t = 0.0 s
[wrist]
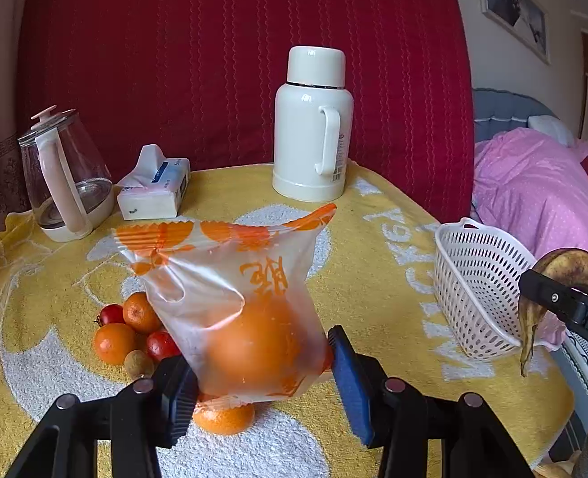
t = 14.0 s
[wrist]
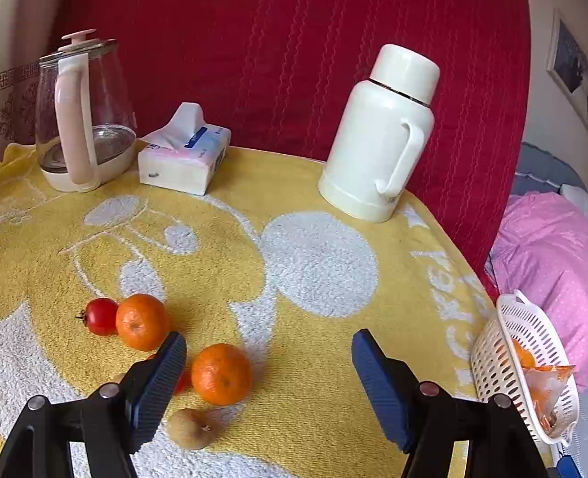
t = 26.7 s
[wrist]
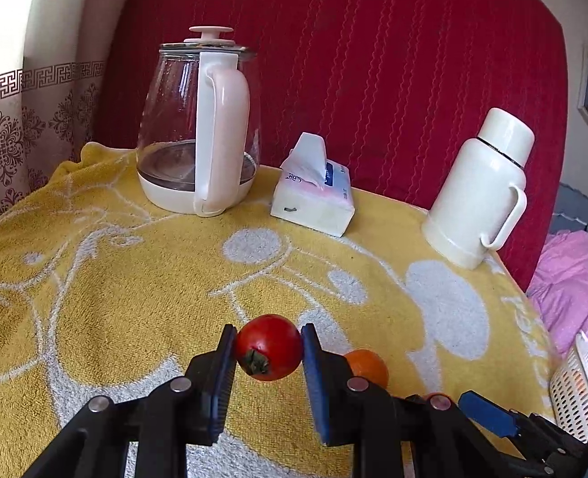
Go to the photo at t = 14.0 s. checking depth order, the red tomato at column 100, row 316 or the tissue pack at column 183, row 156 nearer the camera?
The red tomato is nearer.
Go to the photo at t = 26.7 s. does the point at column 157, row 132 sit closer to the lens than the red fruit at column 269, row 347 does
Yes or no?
No
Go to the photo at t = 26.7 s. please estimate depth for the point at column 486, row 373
Roughly 21.2 centimetres.
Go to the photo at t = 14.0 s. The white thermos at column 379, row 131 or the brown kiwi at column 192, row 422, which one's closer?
The brown kiwi is closer.
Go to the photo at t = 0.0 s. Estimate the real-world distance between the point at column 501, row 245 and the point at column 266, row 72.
Looks like 75.0 centimetres.
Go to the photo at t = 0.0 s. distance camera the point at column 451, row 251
About 29.1 centimetres.
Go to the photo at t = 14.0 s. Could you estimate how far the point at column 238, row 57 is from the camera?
I'd say 61.0 centimetres.
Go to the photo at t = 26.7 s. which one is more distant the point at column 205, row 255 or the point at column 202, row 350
The point at column 205, row 255 is the farther one.
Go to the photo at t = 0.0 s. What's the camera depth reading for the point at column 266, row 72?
Around 72.3 centimetres.
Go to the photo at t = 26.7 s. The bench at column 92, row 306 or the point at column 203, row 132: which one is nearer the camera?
Looks like the bench at column 92, row 306.
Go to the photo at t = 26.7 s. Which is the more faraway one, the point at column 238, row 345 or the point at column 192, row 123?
I'd go with the point at column 192, row 123.
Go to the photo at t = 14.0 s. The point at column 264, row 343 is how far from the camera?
Maybe 20.0 centimetres.
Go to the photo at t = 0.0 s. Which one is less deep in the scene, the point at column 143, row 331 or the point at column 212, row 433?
I'd say the point at column 212, row 433.
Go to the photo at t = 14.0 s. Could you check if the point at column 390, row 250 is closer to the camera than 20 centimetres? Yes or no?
No
